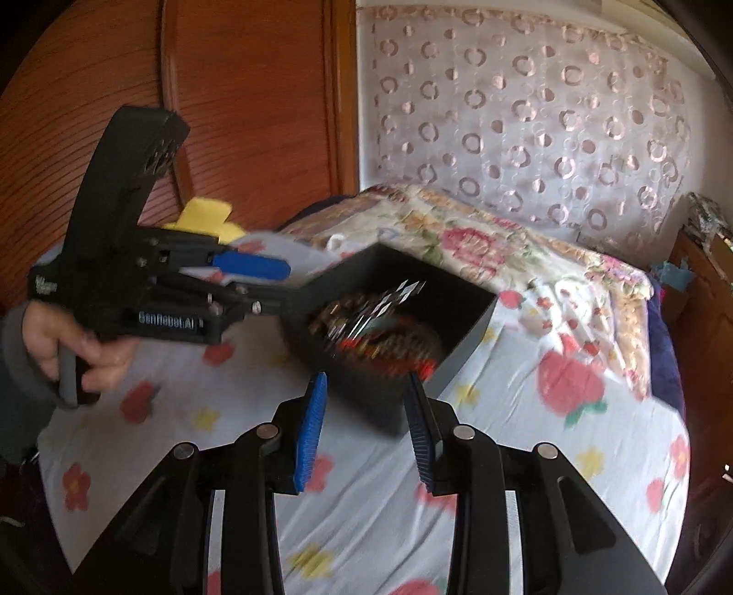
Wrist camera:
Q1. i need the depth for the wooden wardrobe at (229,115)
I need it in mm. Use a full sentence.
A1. The camera sees the wooden wardrobe at (229,115) at a depth of 667 mm.

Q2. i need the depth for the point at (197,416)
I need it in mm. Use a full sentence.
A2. The camera sees the point at (197,416) at a depth of 186 mm.

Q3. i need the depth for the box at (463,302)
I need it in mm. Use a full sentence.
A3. The camera sees the box at (463,302) at a depth of 221 mm.

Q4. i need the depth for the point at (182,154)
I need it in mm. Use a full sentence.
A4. The camera sees the point at (182,154) at a depth of 598 mm.

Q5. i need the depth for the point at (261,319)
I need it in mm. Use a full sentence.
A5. The camera sees the point at (261,319) at a depth of 272 mm.

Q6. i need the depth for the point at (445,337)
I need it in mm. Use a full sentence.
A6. The camera sees the point at (445,337) at a depth of 241 mm.

